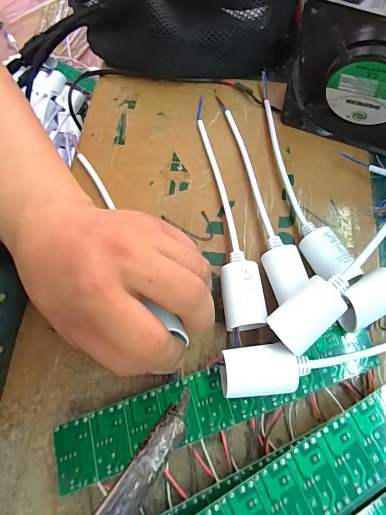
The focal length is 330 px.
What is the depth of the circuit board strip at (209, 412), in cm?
20.9
